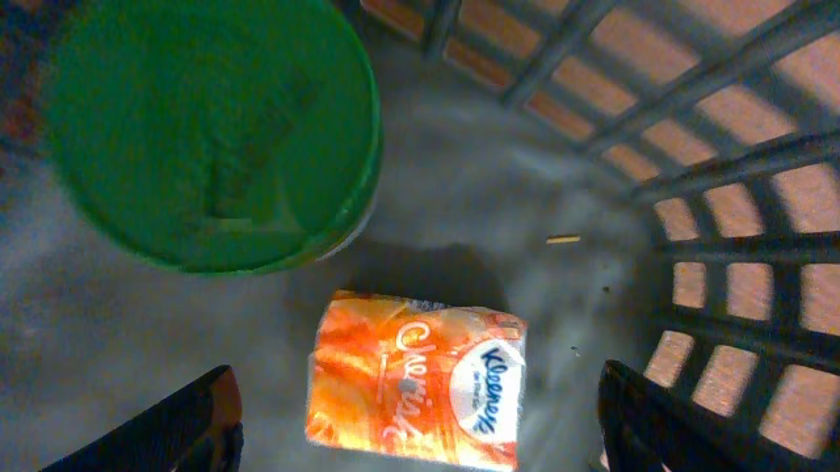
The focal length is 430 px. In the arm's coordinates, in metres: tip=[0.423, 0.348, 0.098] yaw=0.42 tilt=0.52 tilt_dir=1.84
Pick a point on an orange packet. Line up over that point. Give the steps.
Orange packet: at (418, 361)
Spot straight below the gripper: (406, 342)
Gap right in the image ≈ 0.004 m
Gap up in the image ≈ -0.006 m
Image right, in the arm's axes = (cos(yaw), sin(yaw)) = (cos(0.42), sin(0.42)) = (0.913, 0.408)
Image up, in the arm's axes = (-sin(yaw), cos(yaw)) = (-0.408, 0.913)
Move = gap right * image right + gap up * image up = 0.004 * (0.913, 0.408) + (-0.006) * (-0.408, 0.913) = (0.006, -0.004) m
Target = tip + move = (0.423, 0.348) + (0.006, -0.004) = (0.429, 0.344) m
Distance to move = sqrt(0.006^2 + (-0.004)^2) = 0.007 m
Already lined up (within 0.02 m)? 0.007 < 0.02, so yes
